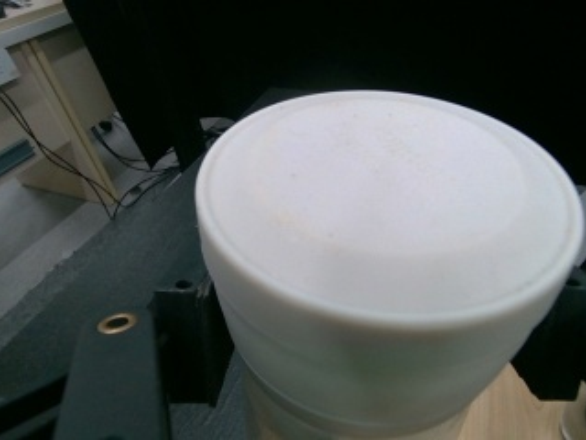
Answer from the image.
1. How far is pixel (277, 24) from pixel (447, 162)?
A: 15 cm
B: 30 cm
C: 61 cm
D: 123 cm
D: 123 cm
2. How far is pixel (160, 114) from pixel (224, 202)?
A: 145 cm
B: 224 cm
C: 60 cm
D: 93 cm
A: 145 cm
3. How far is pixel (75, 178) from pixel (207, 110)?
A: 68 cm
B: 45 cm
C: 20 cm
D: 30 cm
A: 68 cm
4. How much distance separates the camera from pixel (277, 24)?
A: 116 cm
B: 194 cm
A: 116 cm
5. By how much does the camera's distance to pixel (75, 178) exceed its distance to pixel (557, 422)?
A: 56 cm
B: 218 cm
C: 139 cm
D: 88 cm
C: 139 cm
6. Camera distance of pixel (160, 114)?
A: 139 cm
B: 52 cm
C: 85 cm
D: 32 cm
A: 139 cm
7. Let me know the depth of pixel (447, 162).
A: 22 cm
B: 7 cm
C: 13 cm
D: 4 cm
B: 7 cm
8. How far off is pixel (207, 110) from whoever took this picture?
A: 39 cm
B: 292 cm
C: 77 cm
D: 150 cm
D: 150 cm
